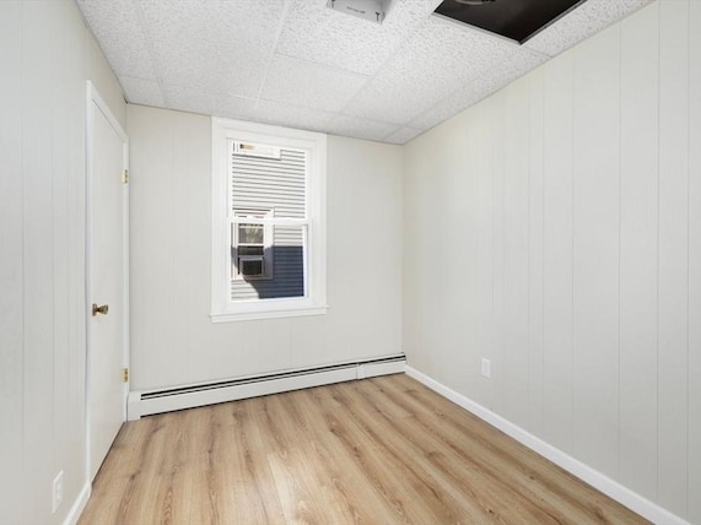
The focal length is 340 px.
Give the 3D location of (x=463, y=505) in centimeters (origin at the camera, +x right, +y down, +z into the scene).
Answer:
(58, 125, 172)

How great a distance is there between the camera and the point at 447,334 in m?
3.04

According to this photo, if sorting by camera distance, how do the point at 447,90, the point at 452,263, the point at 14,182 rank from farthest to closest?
the point at 452,263 > the point at 447,90 > the point at 14,182

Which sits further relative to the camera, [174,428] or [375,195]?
[375,195]

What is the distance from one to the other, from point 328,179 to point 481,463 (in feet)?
8.85

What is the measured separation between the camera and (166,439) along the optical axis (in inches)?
95.6

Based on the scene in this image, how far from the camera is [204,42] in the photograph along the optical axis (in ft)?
6.58

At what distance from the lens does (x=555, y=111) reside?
2.06 metres

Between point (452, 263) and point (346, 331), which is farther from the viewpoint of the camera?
point (346, 331)

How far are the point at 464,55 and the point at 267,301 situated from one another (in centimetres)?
253

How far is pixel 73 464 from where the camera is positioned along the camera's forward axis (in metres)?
1.67

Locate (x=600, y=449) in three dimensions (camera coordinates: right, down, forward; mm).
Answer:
(1377, 1027, 1806)

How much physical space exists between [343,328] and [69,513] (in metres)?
2.30

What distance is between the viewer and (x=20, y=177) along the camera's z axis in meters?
1.23

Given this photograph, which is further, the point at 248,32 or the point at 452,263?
the point at 452,263

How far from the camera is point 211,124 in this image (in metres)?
3.01

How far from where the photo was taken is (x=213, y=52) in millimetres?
2097

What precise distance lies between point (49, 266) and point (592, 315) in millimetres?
2637

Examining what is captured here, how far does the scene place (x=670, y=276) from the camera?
152 cm

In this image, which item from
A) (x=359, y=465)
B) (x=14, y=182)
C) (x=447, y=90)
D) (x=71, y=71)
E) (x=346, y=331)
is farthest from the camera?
(x=346, y=331)

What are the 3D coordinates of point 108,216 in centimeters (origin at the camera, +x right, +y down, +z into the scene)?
(-153, -29, 225)

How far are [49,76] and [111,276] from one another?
1.27 m

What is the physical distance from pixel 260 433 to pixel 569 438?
79.5 inches
